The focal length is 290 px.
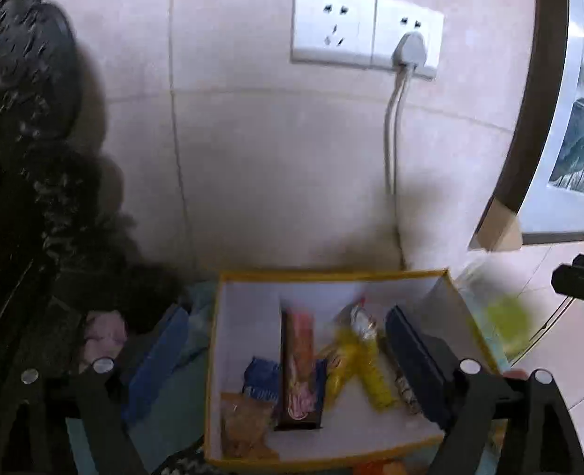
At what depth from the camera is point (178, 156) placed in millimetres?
318

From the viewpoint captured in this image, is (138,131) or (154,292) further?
(154,292)

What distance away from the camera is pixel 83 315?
33.1cm

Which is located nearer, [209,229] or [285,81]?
[285,81]

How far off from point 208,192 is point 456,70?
0.35m

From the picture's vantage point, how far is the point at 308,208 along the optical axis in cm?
38.0

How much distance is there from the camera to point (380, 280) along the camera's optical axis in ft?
1.24

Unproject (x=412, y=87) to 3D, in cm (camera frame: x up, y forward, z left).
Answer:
(17.4, 28.4, -14.2)

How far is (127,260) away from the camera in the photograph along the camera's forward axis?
323 millimetres

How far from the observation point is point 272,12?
0.23 m

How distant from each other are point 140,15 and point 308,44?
186 millimetres

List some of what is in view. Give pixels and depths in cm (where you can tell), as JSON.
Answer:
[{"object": "yellow-rimmed white box", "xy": [464, 307], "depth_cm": 33.0}, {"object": "plugged cable", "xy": [408, 49]}, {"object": "blue packet", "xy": [260, 380], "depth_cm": 32.7}, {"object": "orange packet", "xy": [242, 429], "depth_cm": 27.7}]

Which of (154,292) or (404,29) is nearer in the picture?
(404,29)

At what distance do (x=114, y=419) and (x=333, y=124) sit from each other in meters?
0.33

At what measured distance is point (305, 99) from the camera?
290 millimetres

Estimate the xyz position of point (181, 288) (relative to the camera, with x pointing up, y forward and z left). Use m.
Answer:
(-0.081, 0.428, 0.174)

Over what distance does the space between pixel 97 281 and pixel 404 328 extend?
0.38 m

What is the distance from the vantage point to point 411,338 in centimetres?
8.6
